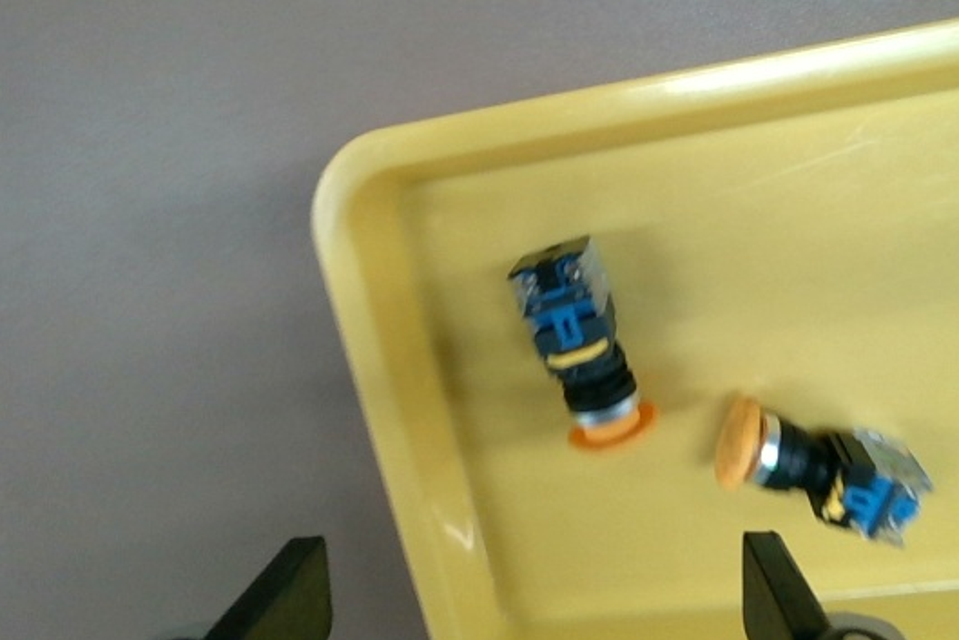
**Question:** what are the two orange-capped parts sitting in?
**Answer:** a yellow tray

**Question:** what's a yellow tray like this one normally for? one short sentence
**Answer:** It's used to hold or carry items.

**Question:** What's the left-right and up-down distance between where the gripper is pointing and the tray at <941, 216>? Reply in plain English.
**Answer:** That's 15.1 centimetres to the right and 7.6 centimetres up.

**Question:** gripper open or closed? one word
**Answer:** open

